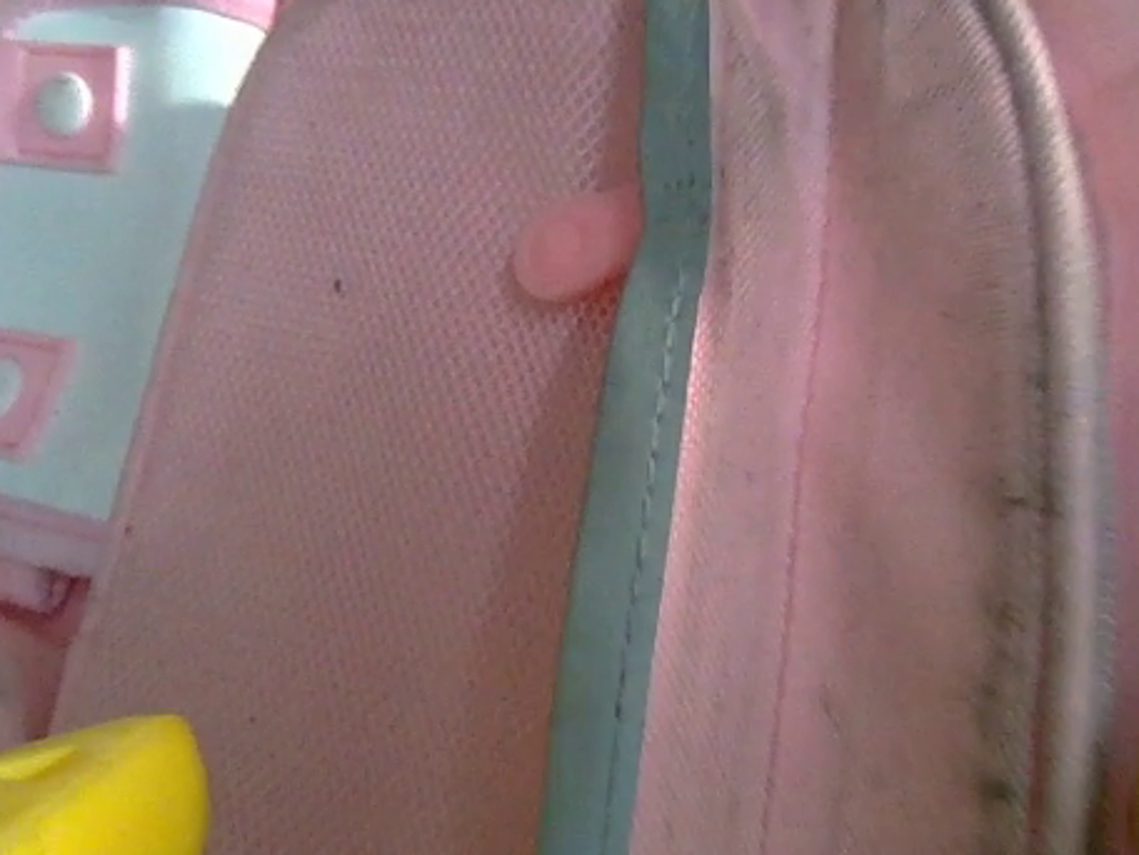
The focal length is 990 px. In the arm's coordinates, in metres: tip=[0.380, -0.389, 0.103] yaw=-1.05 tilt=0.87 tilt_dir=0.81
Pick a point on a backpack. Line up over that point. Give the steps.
Backpack: at (675, 343)
Spot straight below the gripper: (696, 773)
Offset right in the image ≈ 0.000 m
Offset up in the image ≈ 0.046 m
Image right, in the arm's axes = (cos(yaw), sin(yaw)) = (cos(-1.05), sin(-1.05)) = (0.498, -0.867)
Image up, in the arm's axes = (-sin(yaw), cos(yaw)) = (0.867, 0.498)
Move = offset right * image right + offset up * image up = 0.000 * (0.498, -0.867) + 0.046 * (0.867, 0.498) = (0.040, 0.023) m
Goal = tip + move = (0.380, -0.389) + (0.040, 0.023) = (0.420, -0.366) m
Length of the move = sqrt(0.040^2 + 0.023^2) = 0.046 m
Lined up before moving (within 0.02 m)? 0.046 >= 0.02, so no
